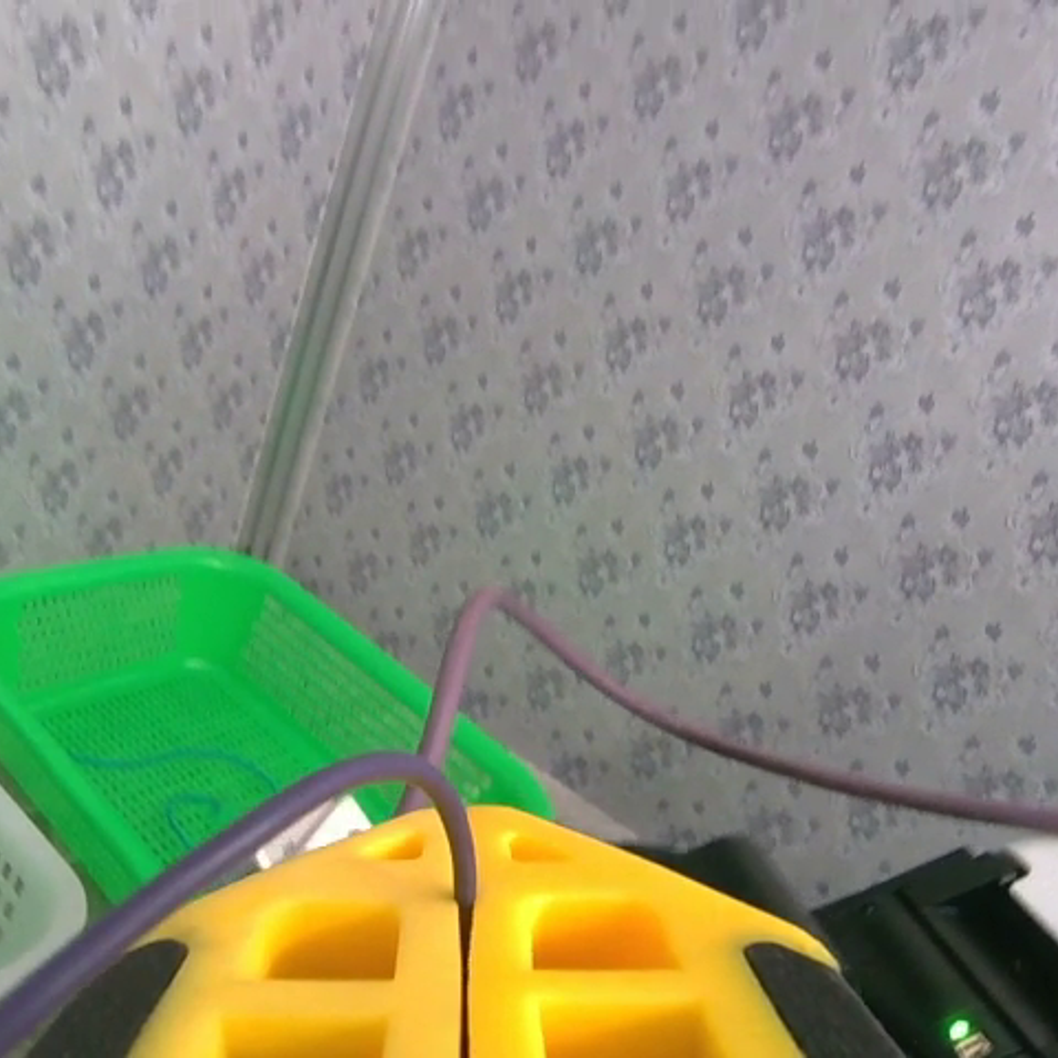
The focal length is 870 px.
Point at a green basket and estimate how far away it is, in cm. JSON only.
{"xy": [159, 688], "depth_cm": 68.1}
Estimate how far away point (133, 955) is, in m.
0.06
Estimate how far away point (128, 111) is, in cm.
62.0
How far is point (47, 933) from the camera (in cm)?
36.2
